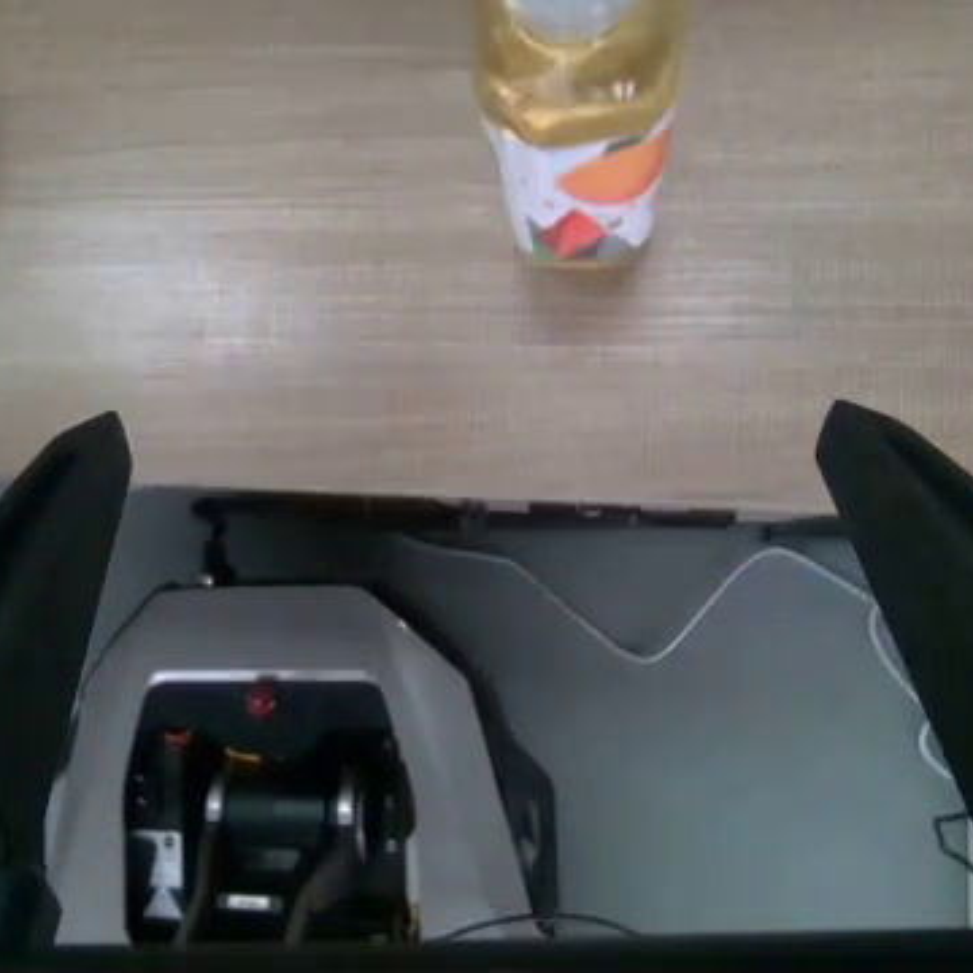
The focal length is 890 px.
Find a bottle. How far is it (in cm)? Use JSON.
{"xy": [579, 55], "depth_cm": 23.7}
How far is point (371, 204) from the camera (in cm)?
40.4
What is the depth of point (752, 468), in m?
0.369
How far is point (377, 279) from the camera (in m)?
0.401
